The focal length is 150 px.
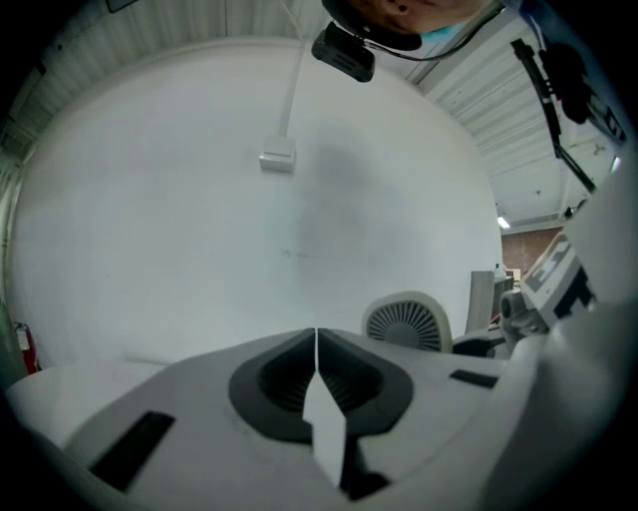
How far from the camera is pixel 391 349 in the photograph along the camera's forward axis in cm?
6.4

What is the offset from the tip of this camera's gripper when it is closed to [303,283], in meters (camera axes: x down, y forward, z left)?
(0.017, 0.251, 0.046)

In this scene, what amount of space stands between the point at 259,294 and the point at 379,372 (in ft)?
1.077

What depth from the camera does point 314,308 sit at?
36.4 centimetres

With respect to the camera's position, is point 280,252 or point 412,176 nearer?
point 280,252

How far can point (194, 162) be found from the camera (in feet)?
0.973

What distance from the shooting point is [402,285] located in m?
0.445

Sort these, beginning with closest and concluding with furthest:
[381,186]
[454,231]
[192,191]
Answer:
[192,191]
[381,186]
[454,231]

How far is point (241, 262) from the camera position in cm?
32.4

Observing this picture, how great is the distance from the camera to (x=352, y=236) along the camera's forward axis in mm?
405

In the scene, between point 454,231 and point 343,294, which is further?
point 454,231

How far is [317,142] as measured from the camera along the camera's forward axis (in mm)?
397

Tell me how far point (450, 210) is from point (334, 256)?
0.658 m

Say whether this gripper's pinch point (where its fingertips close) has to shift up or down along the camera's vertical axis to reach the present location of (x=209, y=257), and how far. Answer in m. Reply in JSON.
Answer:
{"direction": "up", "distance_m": 0.047}

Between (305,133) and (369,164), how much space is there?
0.229 m

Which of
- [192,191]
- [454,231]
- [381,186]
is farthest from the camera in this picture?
[454,231]

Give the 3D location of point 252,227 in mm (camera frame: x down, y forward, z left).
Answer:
(-67, 335, 157)

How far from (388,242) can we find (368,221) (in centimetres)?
9.3

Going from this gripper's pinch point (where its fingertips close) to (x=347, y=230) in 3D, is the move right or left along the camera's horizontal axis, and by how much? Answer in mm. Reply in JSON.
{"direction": "right", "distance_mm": 69}

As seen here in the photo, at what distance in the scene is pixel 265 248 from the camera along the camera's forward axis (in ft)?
1.119

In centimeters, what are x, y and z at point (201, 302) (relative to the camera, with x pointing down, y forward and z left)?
(11.1, 29.0, 27.3)

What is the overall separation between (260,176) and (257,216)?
0.358 ft

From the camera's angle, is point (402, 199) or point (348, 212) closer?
point (348, 212)

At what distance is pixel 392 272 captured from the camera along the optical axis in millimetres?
436

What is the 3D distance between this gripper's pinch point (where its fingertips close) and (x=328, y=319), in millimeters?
286

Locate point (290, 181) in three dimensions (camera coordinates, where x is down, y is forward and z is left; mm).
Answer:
(-194, 366, 74)

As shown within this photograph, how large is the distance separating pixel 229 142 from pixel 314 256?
40.3 centimetres
